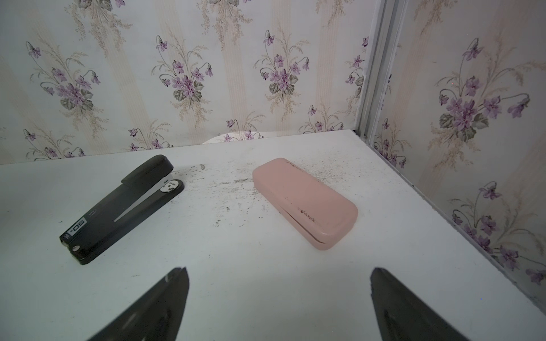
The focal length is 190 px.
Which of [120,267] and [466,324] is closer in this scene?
[466,324]

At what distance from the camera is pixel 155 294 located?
2.99 inches

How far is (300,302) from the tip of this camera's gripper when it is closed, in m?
0.12

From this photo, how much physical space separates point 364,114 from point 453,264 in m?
0.37

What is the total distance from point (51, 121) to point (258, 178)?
1.654 feet

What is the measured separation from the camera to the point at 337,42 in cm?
42.7

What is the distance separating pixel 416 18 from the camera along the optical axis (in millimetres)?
350

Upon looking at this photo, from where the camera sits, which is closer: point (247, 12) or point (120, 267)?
point (120, 267)

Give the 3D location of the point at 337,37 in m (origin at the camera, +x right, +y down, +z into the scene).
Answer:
(0.137, -0.270, 0.422)

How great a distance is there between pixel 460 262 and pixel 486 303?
38mm

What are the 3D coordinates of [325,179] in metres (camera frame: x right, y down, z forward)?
(0.088, 0.017, 0.336)

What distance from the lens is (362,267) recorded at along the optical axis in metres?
0.21

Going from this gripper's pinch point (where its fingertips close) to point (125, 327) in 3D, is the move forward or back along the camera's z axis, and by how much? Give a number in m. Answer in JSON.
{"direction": "back", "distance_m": 0.033}

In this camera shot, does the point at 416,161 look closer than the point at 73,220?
No

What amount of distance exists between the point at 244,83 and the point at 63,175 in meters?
0.41

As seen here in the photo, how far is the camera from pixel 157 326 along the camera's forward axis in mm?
79

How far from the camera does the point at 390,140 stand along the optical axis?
445 mm

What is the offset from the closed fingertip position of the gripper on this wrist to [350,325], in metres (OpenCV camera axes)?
(0.067, 0.081, 0.077)

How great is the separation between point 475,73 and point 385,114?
186 millimetres

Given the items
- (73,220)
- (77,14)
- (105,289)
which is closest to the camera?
(105,289)

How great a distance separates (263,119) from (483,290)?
450 mm

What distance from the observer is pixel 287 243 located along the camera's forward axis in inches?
9.42

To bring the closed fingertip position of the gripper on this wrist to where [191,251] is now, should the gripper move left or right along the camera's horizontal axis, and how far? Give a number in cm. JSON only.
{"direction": "left", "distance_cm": 10.3}

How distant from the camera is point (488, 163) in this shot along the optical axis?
265 mm

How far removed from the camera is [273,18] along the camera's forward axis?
0.39m

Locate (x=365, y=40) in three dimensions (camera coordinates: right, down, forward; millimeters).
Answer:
(205, -271, 431)

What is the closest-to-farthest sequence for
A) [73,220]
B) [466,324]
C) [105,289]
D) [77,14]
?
[466,324]
[105,289]
[73,220]
[77,14]
